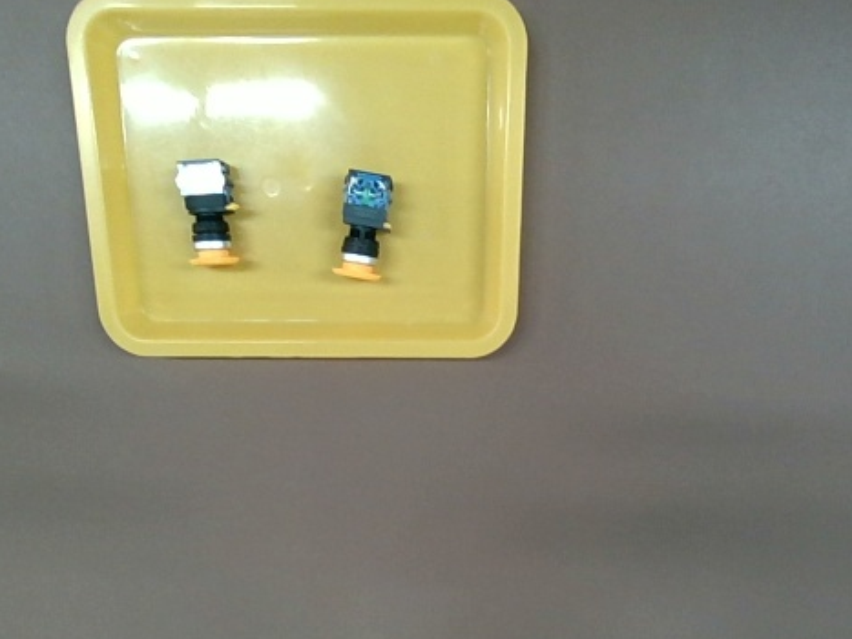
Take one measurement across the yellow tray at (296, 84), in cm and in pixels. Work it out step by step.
Actual size ≈ 33.2 cm
Edge pixels: (83, 173), (520, 173)
Size in the image = 520 − 83 = 437 px
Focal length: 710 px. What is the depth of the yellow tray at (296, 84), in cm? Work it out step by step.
Distance = focal length × actual size ÷ size in the image = 710 × 33.2 ÷ 437 = 53.9 cm
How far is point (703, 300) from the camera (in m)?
0.57
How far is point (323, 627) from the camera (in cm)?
66.2
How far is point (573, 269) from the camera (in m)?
0.57
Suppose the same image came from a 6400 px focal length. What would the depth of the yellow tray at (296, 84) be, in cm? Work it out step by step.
Distance = focal length × actual size ÷ size in the image = 6400 × 33.2 ÷ 437 = 486.2 cm
